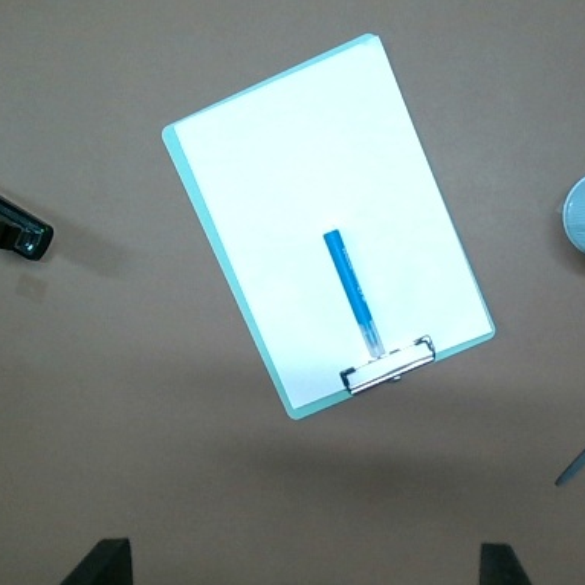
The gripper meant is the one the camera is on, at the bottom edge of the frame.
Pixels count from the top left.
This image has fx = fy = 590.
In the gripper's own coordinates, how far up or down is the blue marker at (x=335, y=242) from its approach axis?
109 millimeters up
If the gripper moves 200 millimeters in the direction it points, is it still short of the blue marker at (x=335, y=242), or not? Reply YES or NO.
YES
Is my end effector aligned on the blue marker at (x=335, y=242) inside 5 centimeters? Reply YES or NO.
NO
